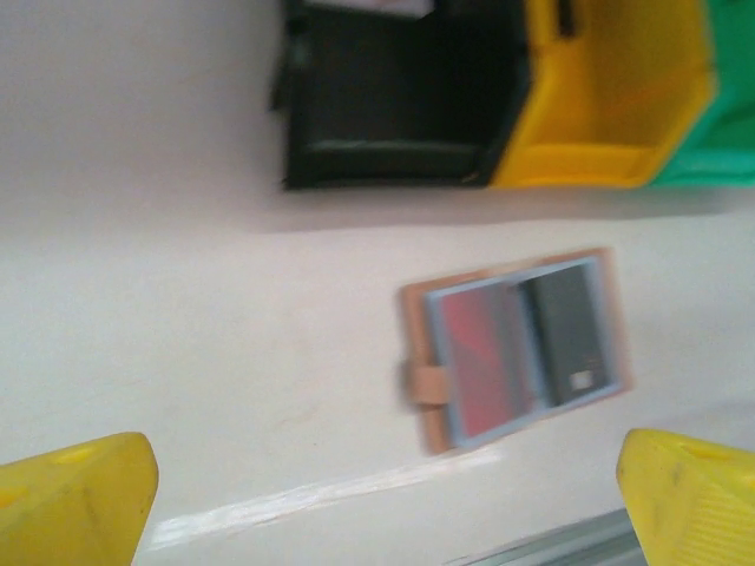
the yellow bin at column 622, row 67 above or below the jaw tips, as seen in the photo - above
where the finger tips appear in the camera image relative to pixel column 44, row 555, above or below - above
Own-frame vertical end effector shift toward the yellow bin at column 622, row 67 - up
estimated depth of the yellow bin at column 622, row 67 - 12.0 inches
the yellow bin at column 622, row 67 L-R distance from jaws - right 6.2 inches
